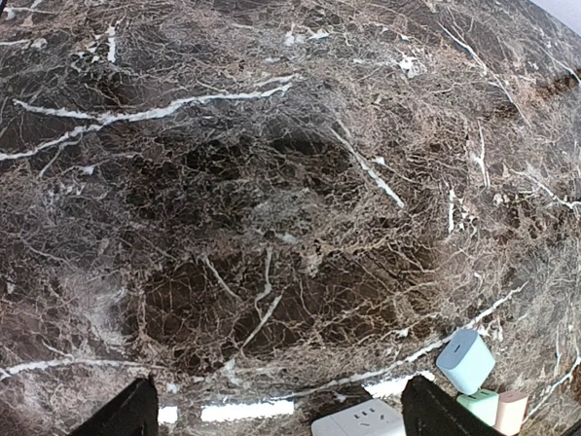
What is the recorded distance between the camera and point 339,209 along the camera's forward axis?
246 millimetres

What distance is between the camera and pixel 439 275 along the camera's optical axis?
263 millimetres

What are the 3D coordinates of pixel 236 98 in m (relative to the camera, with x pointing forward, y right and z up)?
(0.238, -0.040, 0.089)

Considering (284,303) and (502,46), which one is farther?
(502,46)

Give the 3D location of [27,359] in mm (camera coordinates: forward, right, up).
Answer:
(172, -188, -102)

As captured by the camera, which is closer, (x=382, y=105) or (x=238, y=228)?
(x=238, y=228)

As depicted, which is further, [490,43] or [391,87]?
[490,43]

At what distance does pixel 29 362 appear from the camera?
0.17 meters

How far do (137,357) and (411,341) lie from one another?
20.9 cm

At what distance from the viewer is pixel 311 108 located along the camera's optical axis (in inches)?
9.93

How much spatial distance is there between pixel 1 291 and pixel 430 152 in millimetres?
366

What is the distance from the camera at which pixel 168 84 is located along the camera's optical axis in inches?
8.89

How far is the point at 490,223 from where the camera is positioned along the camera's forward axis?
287 mm

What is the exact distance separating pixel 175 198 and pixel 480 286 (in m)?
0.27

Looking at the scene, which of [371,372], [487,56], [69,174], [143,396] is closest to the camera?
[143,396]

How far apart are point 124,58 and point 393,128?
0.749 feet

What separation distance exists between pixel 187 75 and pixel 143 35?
57 millimetres

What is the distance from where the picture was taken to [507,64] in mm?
337

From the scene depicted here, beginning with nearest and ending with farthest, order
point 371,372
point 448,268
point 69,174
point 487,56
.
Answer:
point 69,174 < point 371,372 < point 448,268 < point 487,56

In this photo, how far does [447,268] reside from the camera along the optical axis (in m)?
0.27

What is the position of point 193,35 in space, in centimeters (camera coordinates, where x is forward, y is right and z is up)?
(23.6, -7.7, 14.8)

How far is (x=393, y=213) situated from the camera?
258 millimetres

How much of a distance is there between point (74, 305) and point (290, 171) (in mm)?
181
